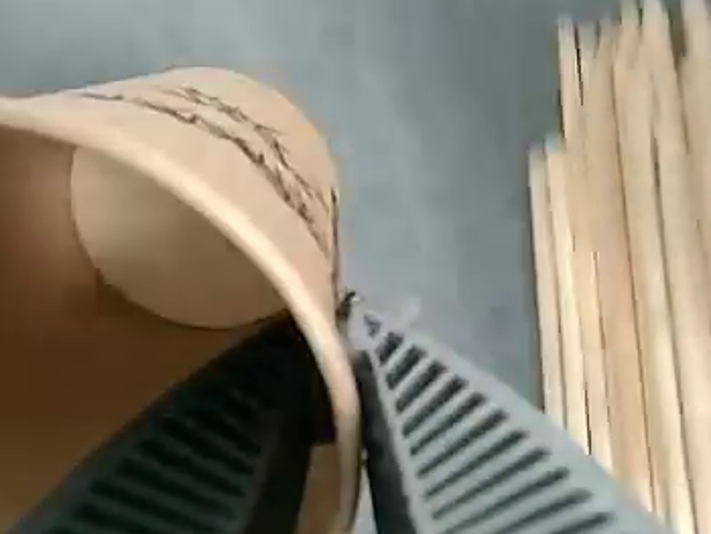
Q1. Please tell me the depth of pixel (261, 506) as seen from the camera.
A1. 99mm

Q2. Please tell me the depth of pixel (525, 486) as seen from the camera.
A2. 93mm

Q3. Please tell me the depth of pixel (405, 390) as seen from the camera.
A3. 109mm

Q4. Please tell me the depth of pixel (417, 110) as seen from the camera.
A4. 256mm

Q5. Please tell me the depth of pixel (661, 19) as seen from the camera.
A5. 233mm

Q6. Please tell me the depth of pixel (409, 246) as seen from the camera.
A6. 259mm

